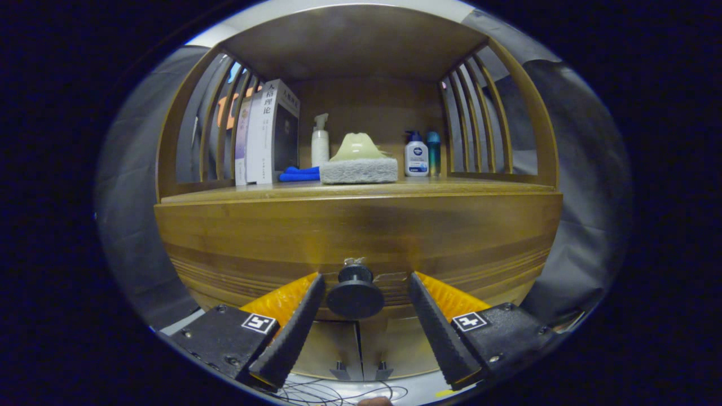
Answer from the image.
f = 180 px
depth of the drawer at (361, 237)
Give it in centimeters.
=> 13 cm
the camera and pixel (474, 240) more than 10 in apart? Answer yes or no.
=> No
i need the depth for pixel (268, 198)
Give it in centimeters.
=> 13 cm
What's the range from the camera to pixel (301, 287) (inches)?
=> 5 in
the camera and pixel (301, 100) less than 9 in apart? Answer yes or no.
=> No
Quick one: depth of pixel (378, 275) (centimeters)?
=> 14 cm
